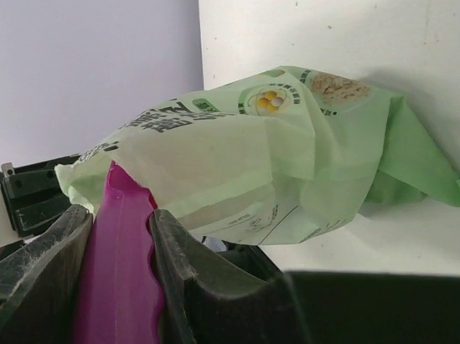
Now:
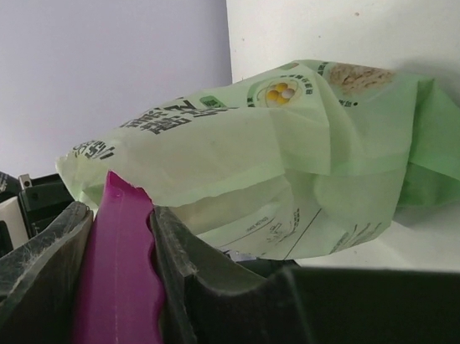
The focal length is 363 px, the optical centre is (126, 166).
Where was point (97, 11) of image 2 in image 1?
[69, 2]
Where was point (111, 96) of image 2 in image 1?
[82, 89]
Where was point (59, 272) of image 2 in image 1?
on the gripper
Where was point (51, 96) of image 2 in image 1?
[21, 88]
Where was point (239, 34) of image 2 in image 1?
[210, 32]
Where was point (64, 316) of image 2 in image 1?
on the gripper
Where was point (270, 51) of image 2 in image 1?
[242, 52]
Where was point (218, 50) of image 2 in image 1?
[188, 46]
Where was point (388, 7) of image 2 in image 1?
[359, 24]
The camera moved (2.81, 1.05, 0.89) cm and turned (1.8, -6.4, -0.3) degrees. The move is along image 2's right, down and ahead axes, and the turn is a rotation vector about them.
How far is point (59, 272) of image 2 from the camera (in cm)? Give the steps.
Match in image 1: it moves with the camera, so can't triangulate
Depth by eye ≈ 8.7 cm
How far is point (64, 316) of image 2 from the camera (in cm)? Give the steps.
Match in image 1: it moves with the camera, so can't triangulate
Depth by eye ≈ 9.2 cm
